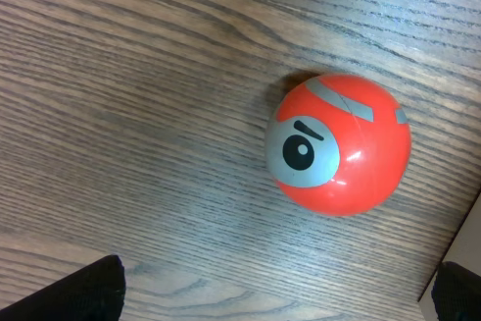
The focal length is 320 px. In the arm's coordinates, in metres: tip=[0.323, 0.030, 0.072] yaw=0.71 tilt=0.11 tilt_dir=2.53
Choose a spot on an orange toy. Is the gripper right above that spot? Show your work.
Orange toy: pixel (337, 137)
Going straight down, the gripper lands at: (284, 171)
Gap right in the picture ≈ 0.018 m
Gap up in the picture ≈ 0.035 m
Picture right, in the arm's axes = (cos(yaw), sin(yaw)) = (cos(0.71), sin(0.71)) = (0.758, 0.652)
Picture up, in the arm's axes = (-sin(yaw), cos(yaw)) = (-0.652, 0.758)
Move = gap right × picture right + gap up × picture up = 0.018 × (0.758, 0.652) + 0.035 × (-0.652, 0.758) = (-0.009, 0.038) m
Target = tip + move = (0.323, 0.030) + (-0.009, 0.038) = (0.314, 0.068) m
Distance to move = √((-0.009)² + 0.038²) = 0.039 m
Lined up (within 0.02 m)? 0.039 ≥ 0.02, so no
